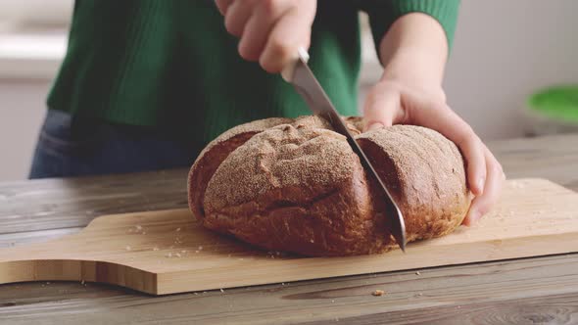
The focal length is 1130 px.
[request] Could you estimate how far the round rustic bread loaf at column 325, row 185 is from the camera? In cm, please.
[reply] 94.9
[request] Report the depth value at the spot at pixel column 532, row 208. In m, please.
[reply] 1.082
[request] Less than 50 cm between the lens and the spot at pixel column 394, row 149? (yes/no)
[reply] no
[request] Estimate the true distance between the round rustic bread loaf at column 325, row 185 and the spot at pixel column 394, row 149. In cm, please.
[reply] 7.3
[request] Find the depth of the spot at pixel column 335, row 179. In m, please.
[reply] 0.948
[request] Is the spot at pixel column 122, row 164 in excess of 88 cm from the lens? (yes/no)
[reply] yes
